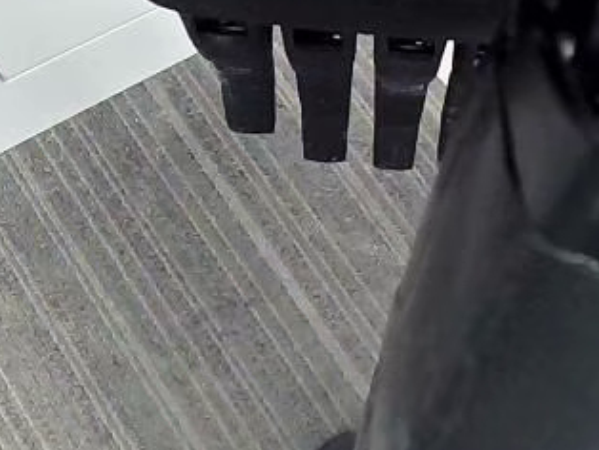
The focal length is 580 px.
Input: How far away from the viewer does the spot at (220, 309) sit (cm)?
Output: Close to 63.7 cm.
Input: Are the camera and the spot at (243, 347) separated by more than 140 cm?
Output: No
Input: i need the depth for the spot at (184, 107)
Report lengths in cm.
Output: 69.4 cm or so.
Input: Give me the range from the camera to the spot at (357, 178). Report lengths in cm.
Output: About 65.4 cm from the camera.
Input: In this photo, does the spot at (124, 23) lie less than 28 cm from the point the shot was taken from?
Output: No
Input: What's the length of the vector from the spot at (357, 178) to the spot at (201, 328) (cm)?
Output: approx 22.6 cm
